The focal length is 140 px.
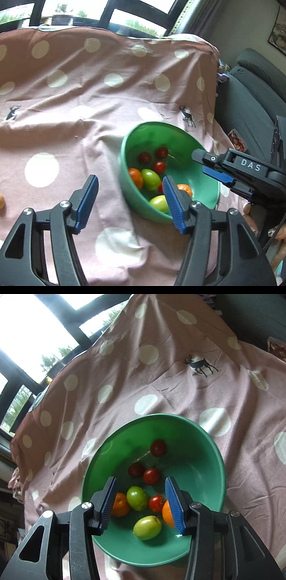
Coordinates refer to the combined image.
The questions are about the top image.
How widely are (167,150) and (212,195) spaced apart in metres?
0.142

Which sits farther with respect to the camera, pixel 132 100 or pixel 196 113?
pixel 196 113

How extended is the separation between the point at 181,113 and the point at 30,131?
50.0 cm

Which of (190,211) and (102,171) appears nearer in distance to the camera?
(190,211)

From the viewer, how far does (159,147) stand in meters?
0.322

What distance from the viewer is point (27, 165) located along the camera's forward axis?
178 mm

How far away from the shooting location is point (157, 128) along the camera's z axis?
0.288m

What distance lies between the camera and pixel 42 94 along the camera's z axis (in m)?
0.289

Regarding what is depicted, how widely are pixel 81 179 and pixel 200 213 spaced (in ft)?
0.649

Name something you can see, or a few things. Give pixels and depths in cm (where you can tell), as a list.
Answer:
- green bowl [201,182]: 27.1 cm
- pink cloth [65,99]: 31.3 cm
- grey upholstered seat [252,92]

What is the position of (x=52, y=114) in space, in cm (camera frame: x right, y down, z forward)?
(-21.2, -7.0, 26.3)

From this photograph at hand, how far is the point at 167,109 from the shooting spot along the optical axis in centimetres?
50.1

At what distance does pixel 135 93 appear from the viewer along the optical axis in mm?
468

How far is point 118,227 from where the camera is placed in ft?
0.533

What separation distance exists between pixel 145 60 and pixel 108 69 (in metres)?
0.168

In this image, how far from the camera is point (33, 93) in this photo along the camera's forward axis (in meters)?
0.275

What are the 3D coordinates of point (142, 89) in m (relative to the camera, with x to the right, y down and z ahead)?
(-0.001, -0.201, 0.484)

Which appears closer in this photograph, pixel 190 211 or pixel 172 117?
pixel 190 211
